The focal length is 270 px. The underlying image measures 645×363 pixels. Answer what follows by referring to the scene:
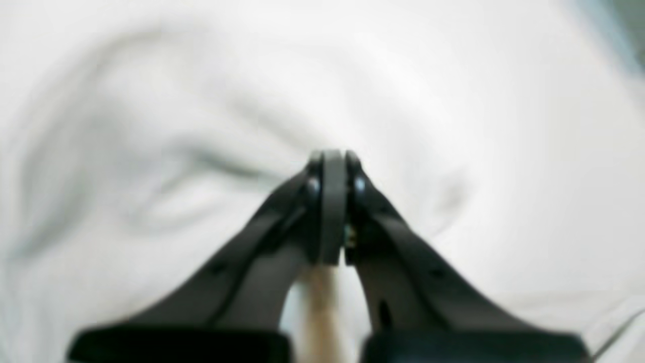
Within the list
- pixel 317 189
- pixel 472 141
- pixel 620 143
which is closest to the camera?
pixel 317 189

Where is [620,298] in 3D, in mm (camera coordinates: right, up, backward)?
(315, -123, -288)

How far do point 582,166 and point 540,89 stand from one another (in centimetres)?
9.8

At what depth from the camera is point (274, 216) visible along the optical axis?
0.08 metres

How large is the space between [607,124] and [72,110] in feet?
1.67

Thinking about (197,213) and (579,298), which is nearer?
(197,213)

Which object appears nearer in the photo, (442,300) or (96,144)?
(442,300)

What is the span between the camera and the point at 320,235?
10.1cm

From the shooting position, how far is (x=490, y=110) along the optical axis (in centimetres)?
23.9

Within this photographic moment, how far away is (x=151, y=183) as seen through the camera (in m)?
0.14

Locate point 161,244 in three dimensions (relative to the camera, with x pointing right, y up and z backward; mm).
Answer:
(-80, -29, -131)

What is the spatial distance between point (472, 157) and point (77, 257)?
256mm

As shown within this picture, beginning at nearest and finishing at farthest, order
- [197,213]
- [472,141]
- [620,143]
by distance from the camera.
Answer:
[197,213]
[472,141]
[620,143]

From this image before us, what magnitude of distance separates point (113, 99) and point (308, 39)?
0.372 ft

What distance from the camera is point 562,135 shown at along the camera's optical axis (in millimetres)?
283

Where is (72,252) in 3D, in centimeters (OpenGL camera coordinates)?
(-11.3, -3.0, -12.0)

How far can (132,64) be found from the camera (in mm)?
134

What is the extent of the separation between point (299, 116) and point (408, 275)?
12.6 centimetres

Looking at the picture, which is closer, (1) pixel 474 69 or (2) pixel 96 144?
(2) pixel 96 144

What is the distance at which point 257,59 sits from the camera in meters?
0.16

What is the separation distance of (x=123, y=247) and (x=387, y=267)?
0.398ft

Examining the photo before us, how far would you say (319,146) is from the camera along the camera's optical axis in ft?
0.56

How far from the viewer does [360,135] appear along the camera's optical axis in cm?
18.2
